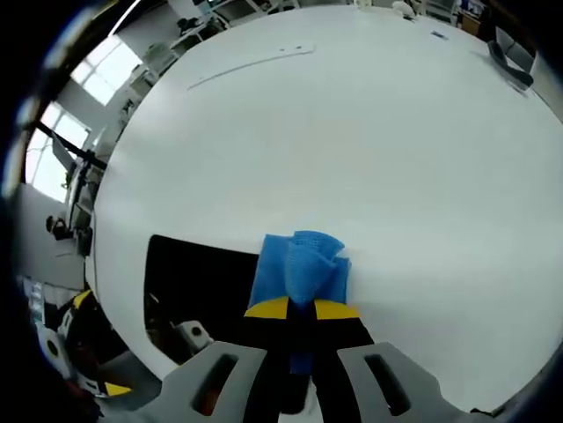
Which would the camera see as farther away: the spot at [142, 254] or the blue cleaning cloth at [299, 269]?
The spot at [142, 254].
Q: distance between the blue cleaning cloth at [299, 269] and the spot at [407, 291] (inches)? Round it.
~4 in.
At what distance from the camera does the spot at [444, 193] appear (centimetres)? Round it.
~13 cm.
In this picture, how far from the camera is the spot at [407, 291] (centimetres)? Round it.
~12 cm.
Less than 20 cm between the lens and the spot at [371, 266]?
Yes.
